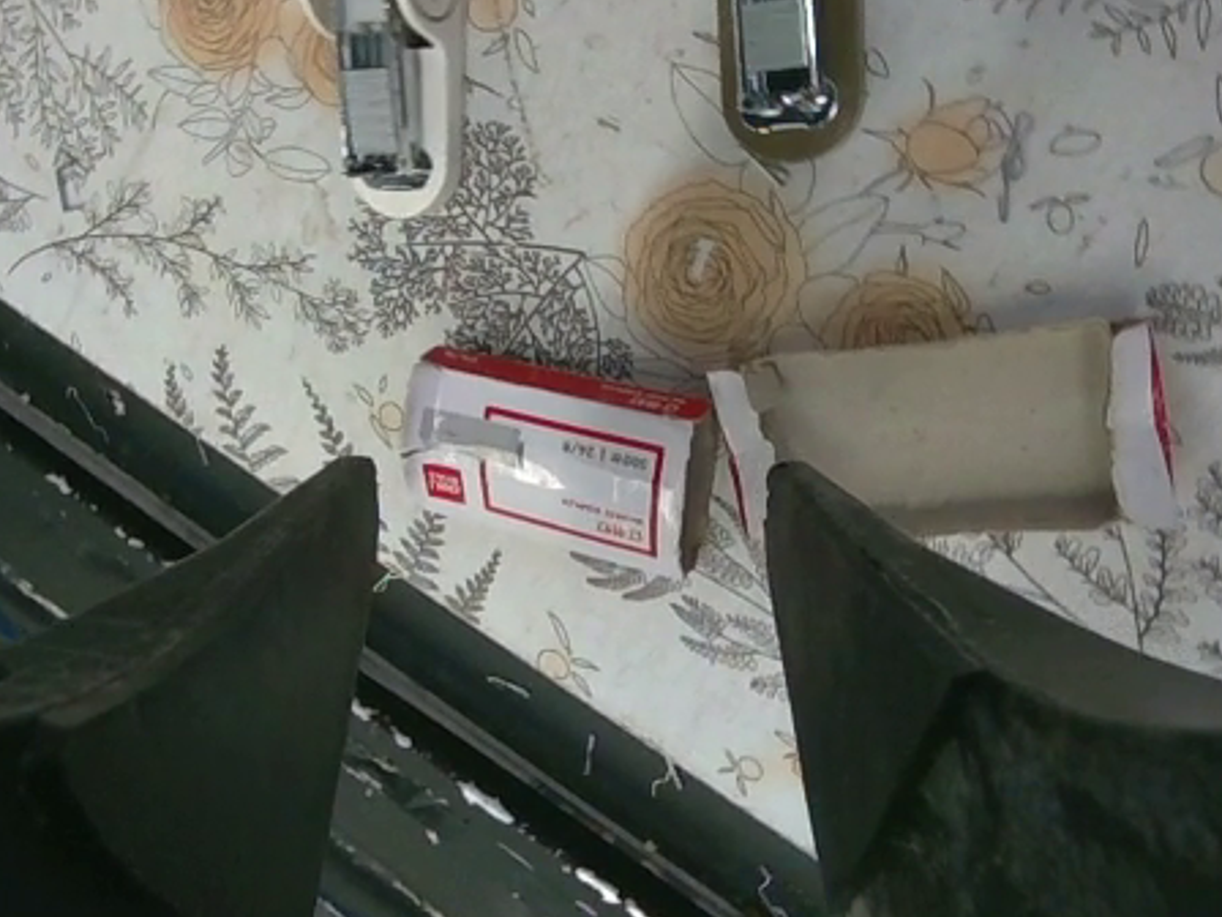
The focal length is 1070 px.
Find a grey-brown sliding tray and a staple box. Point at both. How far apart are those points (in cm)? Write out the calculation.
Grey-brown sliding tray: pixel (947, 429), depth ~ 21.3 cm
Staple box: pixel (552, 462), depth ~ 23.0 cm
Gap across the image ~ 8.0 cm
Depth gap = 23.0 - 21.3 = 1.7 cm
Total distance = sqrt(gap across the image**2 + depth gap**2) = sqrt(8.0**2 + 1.7**2) = 8.2 cm
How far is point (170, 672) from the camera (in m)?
0.078
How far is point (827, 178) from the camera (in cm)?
21.6
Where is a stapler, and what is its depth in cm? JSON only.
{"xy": [388, 72], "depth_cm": 23.4}
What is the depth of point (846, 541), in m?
0.109
